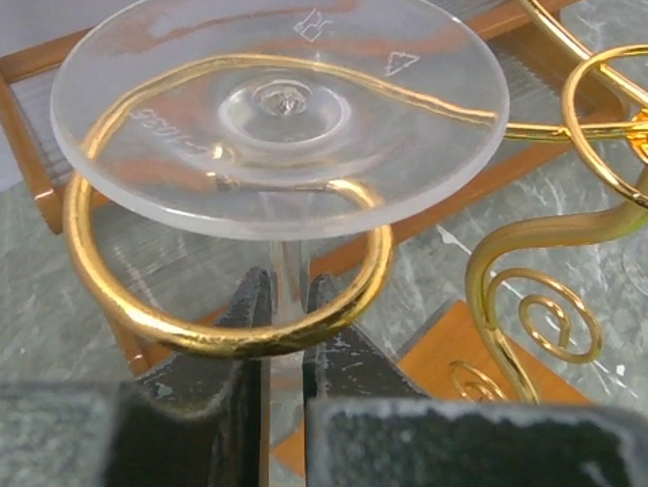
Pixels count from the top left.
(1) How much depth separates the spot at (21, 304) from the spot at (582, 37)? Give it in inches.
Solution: about 7.6 in
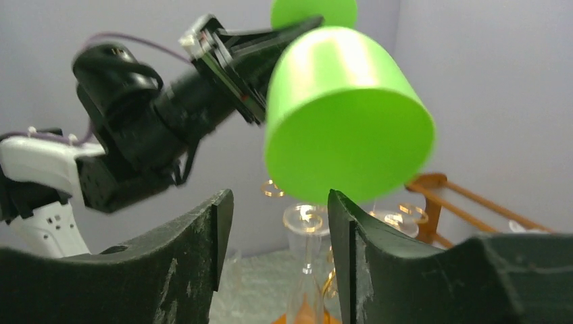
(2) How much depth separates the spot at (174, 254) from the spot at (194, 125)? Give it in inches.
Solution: about 6.9 in
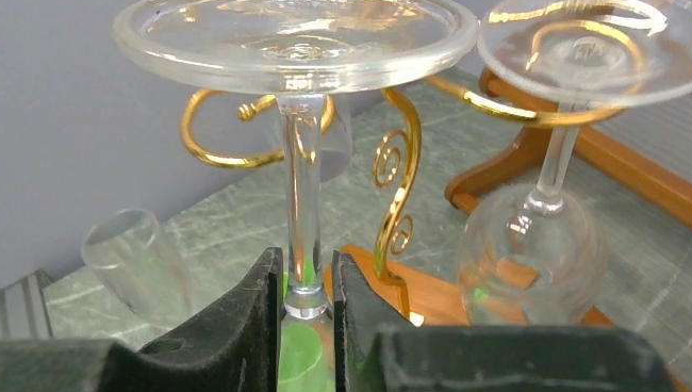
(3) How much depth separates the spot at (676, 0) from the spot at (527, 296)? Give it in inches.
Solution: about 2.6 in
